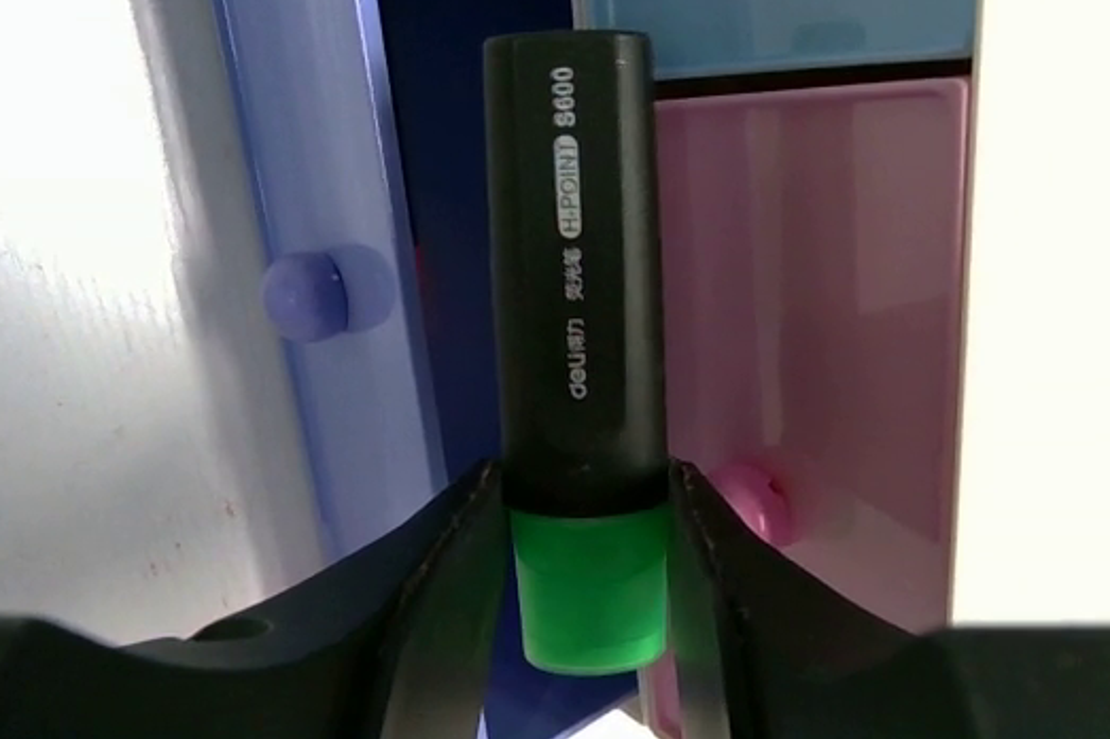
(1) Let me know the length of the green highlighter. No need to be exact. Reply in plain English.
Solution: Estimated 10 centimeters.
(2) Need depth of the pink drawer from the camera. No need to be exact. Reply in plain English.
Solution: Somewhere near 12 centimeters.
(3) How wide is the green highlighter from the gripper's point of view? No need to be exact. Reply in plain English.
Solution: 3 centimeters or so.
